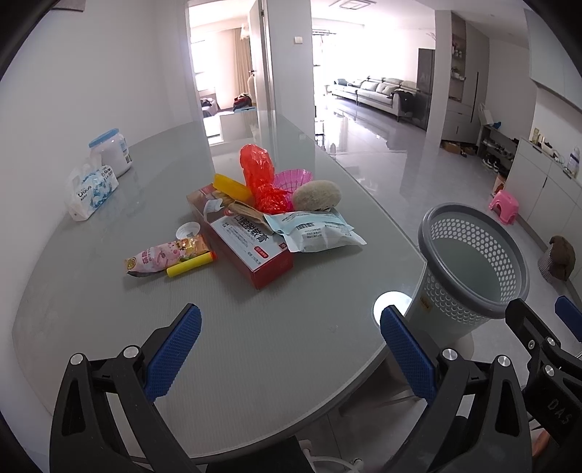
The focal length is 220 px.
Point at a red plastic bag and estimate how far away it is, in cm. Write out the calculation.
Position in the image: (257, 166)
Edges: (247, 186), (274, 175)
Span in the image = sqrt((274 - 247)**2 + (186 - 175)**2) = 29 px
Physical span ~ 4.4 cm
Depth = focal length * physical span / span in the image = 220 * 4.4 / 29 = 33.4 cm
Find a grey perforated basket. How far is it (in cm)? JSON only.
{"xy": [477, 268], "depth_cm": 39.5}
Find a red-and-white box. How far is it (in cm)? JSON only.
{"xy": [261, 255], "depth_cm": 23.0}
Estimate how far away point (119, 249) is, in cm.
30.6
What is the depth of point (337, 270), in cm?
25.9
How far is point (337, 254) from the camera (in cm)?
27.7
